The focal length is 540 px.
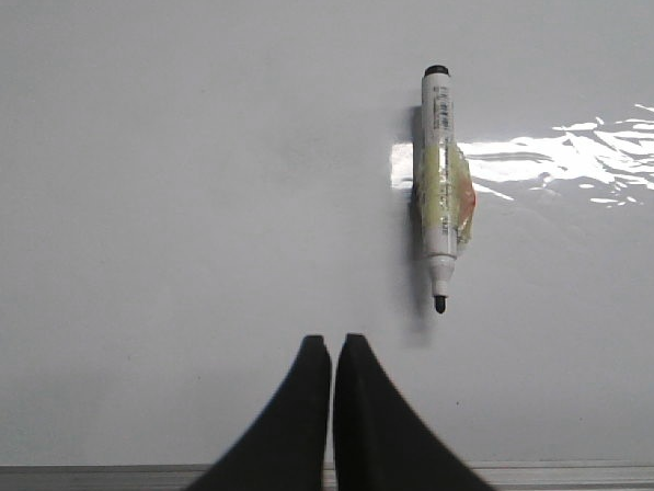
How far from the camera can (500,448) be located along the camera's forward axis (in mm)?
243

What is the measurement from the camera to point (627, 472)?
0.782 feet

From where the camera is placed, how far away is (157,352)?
0.260 m

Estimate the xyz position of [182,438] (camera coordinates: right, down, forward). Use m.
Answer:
(-0.064, 0.086, 0.248)

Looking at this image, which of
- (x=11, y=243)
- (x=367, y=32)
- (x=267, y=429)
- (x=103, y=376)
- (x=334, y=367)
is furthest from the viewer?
(x=367, y=32)

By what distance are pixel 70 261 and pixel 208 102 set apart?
111 millimetres

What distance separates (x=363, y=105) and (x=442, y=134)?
0.062 meters

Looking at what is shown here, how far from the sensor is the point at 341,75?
1.001 ft

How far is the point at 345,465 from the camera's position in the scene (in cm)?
9.2

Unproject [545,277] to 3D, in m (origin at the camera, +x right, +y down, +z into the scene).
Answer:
(0.107, 0.016, 0.265)

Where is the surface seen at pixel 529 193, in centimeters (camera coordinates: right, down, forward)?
(10.5, -2.7, 27.9)

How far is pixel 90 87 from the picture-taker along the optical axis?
30.6 cm

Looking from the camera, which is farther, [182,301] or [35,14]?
[35,14]

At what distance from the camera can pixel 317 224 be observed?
0.277 metres

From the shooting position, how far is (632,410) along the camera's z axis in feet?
0.810

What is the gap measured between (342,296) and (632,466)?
0.480 ft

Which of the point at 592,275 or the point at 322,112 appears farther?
the point at 322,112

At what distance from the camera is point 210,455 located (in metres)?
0.246

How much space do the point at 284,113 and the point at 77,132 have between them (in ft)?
0.373

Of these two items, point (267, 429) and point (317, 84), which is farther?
point (317, 84)

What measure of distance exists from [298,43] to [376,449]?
0.921 ft

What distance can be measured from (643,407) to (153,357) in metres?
0.225

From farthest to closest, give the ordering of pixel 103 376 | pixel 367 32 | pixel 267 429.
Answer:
pixel 367 32
pixel 103 376
pixel 267 429
